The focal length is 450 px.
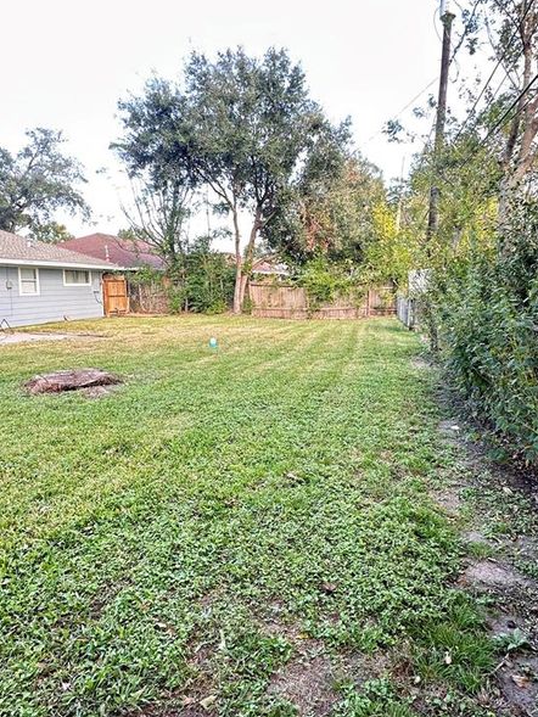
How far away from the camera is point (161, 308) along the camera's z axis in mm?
18460

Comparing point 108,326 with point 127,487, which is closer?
point 127,487

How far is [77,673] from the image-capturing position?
61.6 inches

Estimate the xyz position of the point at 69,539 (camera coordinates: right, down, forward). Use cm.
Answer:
(-103, 94, 238)

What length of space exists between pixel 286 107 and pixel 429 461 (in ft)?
52.8

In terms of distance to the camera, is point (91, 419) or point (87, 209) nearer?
point (91, 419)

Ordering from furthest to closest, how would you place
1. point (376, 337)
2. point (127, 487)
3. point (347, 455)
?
point (376, 337), point (347, 455), point (127, 487)

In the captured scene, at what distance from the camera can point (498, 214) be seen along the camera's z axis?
4.93 meters

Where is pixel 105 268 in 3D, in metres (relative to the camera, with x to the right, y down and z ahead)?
(-5.93, -3.27, 16.31)

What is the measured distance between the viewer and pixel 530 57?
260 inches

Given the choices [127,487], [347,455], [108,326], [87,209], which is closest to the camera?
[127,487]

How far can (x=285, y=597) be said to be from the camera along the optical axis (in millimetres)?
1956

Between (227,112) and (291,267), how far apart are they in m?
6.00

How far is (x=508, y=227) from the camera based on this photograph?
374 cm

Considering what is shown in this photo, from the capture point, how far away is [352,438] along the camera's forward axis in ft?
12.8

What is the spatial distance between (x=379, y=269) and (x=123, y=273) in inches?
393

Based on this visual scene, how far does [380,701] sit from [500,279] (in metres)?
2.99

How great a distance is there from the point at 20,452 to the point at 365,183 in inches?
784

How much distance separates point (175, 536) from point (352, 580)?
93 centimetres

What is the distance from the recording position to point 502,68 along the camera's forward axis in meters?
6.96

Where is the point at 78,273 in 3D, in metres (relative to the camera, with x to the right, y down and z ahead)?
(-6.62, -2.97, 15.67)

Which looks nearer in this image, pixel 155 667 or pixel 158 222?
pixel 155 667

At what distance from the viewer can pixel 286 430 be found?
4.12 meters
